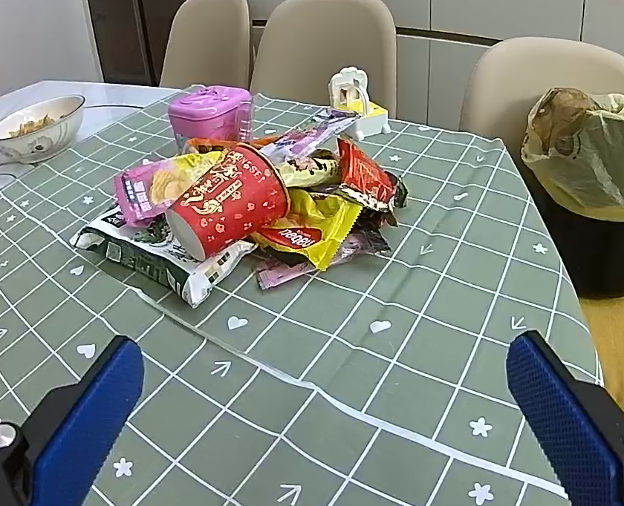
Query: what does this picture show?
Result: A heap of snack packets and a paper cup on a table with a checked cloth, seen between two blue gripper pads.
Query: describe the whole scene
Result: A table with a grey-green gridded cloth holds a pile of colorful packets, a red paper cup and a pink lidded container, with a small white and yellow item behind them. A bowl sits on a white surface at the left, and beige chairs stand along the far side with a lined bin at the right. Two blue textured gripper pads show at the lower corners.
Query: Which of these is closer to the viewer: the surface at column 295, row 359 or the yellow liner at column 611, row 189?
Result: The surface at column 295, row 359
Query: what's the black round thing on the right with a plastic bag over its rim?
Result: a lined trash bin
